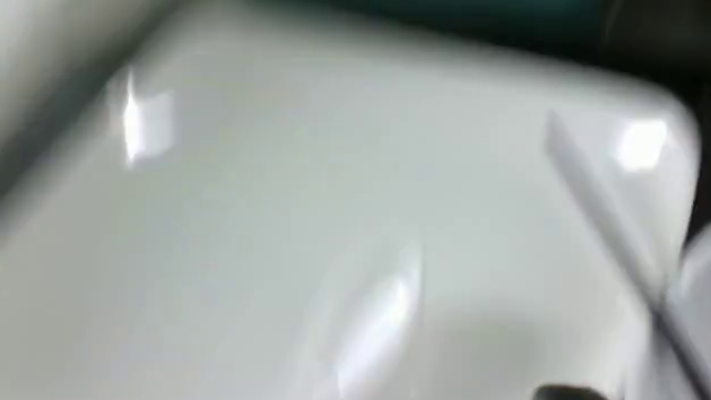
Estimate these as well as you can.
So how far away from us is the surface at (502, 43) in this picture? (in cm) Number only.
45.1
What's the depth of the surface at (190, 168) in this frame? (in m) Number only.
0.435
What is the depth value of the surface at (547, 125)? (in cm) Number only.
40.3
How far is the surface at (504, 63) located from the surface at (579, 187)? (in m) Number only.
0.077
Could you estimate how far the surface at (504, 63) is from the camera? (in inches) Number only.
17.2
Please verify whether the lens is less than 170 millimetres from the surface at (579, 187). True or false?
false
